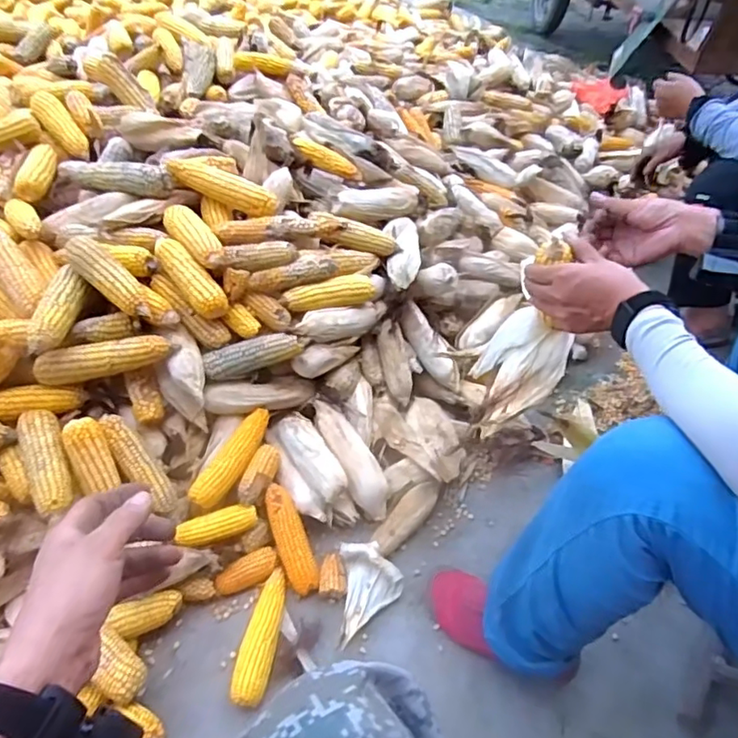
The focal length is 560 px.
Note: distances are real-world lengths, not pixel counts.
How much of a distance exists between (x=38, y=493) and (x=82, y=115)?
79.6cm

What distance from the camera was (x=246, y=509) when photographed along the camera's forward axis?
87.7 cm

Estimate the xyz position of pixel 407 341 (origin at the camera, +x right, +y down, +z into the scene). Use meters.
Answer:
(0.073, -0.052, 1.077)

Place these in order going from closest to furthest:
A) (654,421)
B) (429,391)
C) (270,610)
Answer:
(654,421) → (270,610) → (429,391)

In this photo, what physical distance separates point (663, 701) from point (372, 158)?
1.111 m

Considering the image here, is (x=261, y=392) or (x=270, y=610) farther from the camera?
(x=261, y=392)

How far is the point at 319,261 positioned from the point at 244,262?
0.124m

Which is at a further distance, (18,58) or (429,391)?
(18,58)

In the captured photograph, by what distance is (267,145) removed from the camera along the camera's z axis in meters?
1.097

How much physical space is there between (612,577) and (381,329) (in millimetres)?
618

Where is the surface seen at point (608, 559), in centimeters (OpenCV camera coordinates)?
(22.3, 17.8, 52.6)

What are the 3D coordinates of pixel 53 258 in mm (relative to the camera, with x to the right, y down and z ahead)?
(-529, -185, 947)

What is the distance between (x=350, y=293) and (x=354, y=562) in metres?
0.452

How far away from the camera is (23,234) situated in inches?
36.77

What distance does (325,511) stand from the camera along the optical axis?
898 millimetres

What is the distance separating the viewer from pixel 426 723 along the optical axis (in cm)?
39.4

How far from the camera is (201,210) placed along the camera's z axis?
1.016 meters

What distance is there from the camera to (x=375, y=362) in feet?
3.473

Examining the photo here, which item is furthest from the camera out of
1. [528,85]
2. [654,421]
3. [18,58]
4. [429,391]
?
[528,85]

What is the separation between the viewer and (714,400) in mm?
484

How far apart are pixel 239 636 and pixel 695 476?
659 mm

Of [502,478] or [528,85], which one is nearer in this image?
[502,478]

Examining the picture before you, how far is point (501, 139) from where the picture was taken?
1.616 metres
